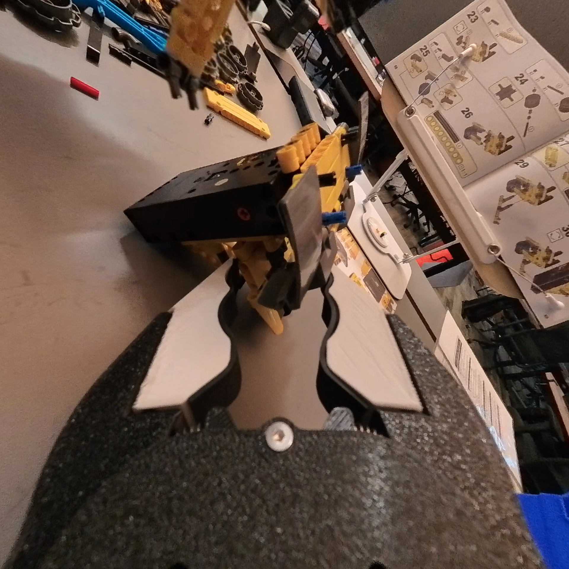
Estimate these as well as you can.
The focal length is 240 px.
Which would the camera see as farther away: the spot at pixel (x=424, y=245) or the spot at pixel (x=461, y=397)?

the spot at pixel (x=424, y=245)

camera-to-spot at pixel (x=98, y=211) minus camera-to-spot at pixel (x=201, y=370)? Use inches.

3.0 inches

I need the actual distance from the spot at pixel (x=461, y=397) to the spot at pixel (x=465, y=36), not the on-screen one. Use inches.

16.4 inches

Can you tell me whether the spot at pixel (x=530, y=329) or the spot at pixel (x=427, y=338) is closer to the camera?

the spot at pixel (x=427, y=338)

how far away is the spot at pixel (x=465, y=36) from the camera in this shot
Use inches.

10.9 inches

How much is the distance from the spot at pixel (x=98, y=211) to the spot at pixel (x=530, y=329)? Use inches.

164.1 inches

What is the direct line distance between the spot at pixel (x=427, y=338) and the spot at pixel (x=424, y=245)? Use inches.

156.7 inches

